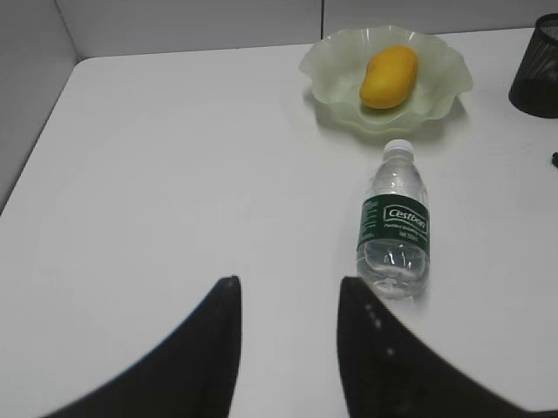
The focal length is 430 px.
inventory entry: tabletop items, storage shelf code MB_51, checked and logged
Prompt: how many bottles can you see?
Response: just one

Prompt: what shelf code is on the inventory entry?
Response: the shelf code is MB_51.

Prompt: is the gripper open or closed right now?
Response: it's open

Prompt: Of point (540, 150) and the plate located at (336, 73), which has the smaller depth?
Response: It's point (540, 150).

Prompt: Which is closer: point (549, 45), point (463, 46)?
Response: I'd say point (549, 45).

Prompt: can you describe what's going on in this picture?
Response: a gripper with two dark fingers is over a white tabletop that's mostly empty. on the right there's a clear bottle with a green label, and behind it a pale green wavy-edged bowl with a yellow-orange fruit in it. part of a black container shows at the right edge.

